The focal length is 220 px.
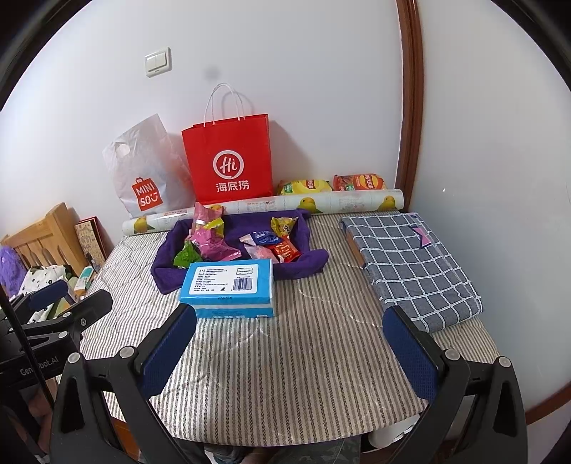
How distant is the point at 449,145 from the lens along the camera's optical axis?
1.525 feet

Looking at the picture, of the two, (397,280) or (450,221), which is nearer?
(397,280)

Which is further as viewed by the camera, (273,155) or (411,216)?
(273,155)

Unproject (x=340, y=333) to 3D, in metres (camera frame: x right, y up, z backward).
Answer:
(0.080, -0.144, -0.323)

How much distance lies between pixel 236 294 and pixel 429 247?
42.6cm

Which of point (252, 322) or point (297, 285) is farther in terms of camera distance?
point (297, 285)

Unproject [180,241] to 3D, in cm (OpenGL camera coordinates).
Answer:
(-27.7, 0.2, -50.8)

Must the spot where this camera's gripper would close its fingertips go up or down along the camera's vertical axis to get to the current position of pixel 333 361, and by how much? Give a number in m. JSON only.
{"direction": "down", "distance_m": 0.138}

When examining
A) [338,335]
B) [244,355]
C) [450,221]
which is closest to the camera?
[244,355]

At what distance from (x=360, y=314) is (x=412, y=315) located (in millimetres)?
91

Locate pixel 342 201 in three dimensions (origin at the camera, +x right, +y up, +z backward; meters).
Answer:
(0.143, 0.113, -0.586)

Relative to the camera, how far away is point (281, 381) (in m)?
0.264

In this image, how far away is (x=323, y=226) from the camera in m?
0.570

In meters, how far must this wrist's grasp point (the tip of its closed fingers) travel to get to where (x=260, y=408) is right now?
0.215

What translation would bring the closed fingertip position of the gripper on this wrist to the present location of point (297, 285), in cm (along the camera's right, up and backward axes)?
(1.3, -4.4, -28.2)

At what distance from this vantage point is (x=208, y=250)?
1.393ft

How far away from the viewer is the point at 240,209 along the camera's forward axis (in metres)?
0.564

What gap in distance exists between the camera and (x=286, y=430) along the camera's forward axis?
205 mm

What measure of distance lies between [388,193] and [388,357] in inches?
18.50

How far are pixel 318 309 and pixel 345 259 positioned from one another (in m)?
0.145

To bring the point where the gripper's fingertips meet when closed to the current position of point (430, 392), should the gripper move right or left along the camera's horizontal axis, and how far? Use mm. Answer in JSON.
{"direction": "right", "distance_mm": 50}

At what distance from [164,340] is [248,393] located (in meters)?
0.241

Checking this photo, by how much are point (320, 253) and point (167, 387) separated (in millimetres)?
357

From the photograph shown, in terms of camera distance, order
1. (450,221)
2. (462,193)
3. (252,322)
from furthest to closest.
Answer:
(450,221), (462,193), (252,322)

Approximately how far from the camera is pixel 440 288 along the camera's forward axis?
35.1 cm

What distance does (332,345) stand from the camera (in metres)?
0.307

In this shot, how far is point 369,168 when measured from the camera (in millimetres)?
713
